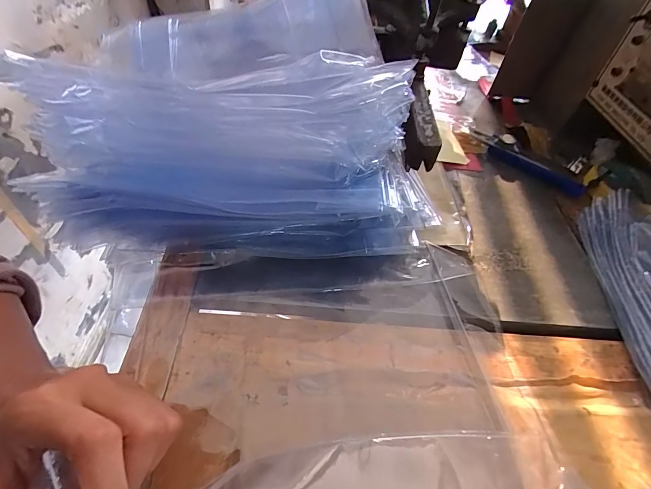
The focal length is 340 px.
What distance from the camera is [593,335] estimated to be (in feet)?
1.010

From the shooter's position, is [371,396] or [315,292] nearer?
[371,396]

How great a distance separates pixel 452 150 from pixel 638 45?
215mm

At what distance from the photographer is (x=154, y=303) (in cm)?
27.5

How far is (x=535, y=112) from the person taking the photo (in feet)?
1.893

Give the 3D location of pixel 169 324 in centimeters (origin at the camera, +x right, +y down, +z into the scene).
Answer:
(-12.3, 6.3, 26.7)

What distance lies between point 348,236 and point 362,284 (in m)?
0.045

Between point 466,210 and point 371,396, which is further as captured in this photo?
point 466,210

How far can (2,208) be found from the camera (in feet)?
2.247

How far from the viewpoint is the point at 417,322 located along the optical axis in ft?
0.971

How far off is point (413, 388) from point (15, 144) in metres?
0.882

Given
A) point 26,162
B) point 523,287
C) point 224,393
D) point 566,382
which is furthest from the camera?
point 26,162

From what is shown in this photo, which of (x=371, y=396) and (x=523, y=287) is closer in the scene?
(x=371, y=396)

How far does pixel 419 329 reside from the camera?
0.292 meters

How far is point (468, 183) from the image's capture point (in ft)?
1.383

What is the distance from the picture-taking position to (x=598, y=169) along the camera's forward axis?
44.5 centimetres

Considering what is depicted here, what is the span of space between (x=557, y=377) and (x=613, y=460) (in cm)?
6.0

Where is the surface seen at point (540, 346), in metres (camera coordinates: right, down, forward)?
(0.189, 0.089, 0.296)

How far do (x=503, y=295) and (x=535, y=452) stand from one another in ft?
0.432

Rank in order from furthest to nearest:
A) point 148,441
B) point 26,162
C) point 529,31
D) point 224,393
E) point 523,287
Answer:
point 26,162 > point 529,31 > point 523,287 > point 224,393 > point 148,441

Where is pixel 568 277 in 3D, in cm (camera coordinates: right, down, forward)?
(24.6, 3.4, 34.3)

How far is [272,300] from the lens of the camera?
290 mm

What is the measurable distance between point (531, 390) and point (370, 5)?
43.5 centimetres
